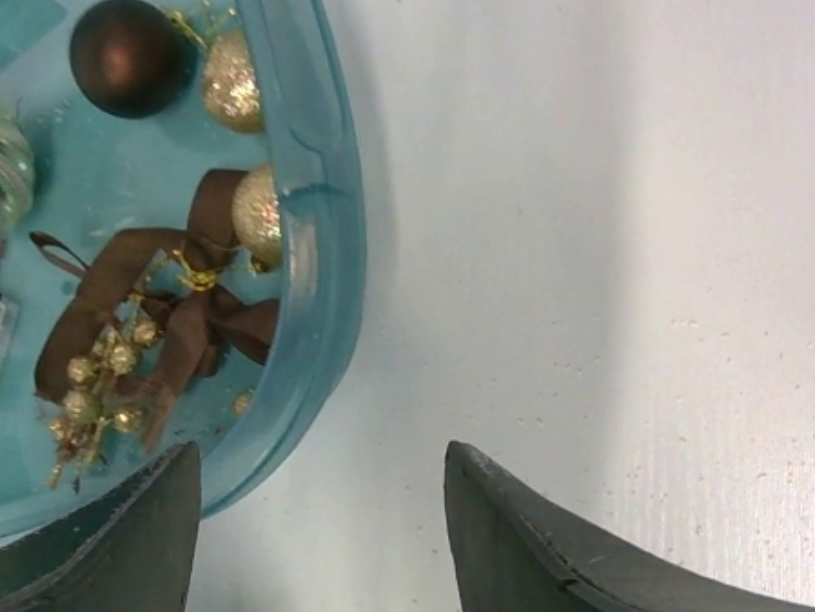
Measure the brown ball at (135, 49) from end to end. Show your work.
Actual span: about 4.7 cm
Opposite edges: (87, 98), (168, 17)
Span in pixels = sqrt((168 - 87)^2 + (98 - 17)^2) = 115 px
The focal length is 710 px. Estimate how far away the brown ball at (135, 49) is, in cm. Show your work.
Depth = focal length * actual span / span in pixels = 710 * 4.7 / 115 = 29.0 cm
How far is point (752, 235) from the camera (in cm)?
21.1
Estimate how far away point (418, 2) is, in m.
0.269
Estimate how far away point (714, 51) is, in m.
0.219
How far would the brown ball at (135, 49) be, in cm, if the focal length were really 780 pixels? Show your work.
Depth = focal length * actual span / span in pixels = 780 * 4.7 / 115 = 31.9 cm
